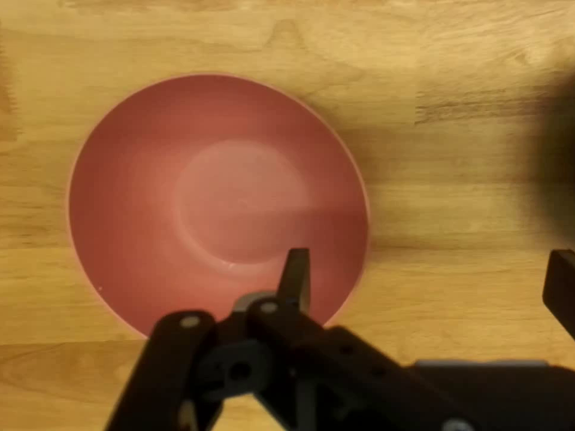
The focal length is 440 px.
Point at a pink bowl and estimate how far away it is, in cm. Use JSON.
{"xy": [216, 180], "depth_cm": 30.7}
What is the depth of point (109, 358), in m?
0.344
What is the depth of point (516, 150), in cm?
30.6
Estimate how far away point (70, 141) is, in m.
0.300
